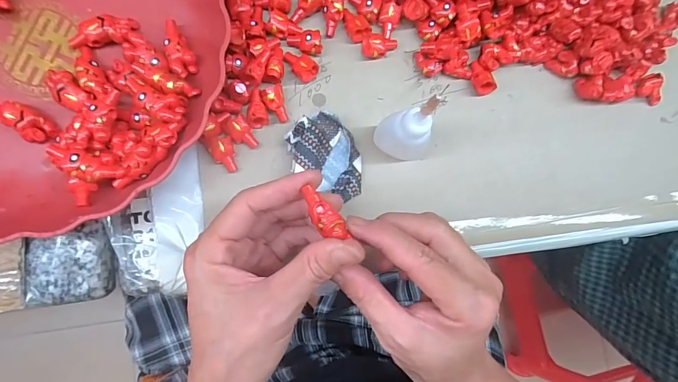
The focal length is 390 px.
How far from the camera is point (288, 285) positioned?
0.624ft

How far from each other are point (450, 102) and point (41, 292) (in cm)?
31.4

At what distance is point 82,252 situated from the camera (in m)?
0.259

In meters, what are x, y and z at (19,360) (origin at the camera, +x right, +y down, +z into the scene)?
(-0.717, 0.379, 0.867)

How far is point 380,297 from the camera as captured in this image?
0.209 m

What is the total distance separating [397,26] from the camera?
0.297m

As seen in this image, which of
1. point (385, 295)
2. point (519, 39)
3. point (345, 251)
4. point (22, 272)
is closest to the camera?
point (345, 251)

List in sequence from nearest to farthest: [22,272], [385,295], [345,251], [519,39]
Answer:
[345,251], [385,295], [22,272], [519,39]

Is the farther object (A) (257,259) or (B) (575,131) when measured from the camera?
(B) (575,131)

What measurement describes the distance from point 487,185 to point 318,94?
0.475 ft

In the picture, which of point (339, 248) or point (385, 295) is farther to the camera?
point (385, 295)

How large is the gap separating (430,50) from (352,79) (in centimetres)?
6.0

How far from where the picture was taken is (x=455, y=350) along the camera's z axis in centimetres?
20.3

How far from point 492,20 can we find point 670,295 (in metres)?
0.462

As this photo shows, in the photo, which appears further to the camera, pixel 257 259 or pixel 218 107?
pixel 218 107

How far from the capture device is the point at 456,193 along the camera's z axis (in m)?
0.291

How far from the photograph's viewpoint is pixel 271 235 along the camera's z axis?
9.47 inches

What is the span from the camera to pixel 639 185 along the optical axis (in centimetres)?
31.0

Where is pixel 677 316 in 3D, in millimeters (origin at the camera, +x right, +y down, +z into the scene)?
(433, 160, 494)

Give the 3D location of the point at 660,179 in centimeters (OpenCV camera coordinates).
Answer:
(26.2, -0.9, 31.5)

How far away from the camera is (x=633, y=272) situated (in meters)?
0.561

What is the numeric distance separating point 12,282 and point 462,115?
33.0cm

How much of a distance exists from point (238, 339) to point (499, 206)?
0.212 meters
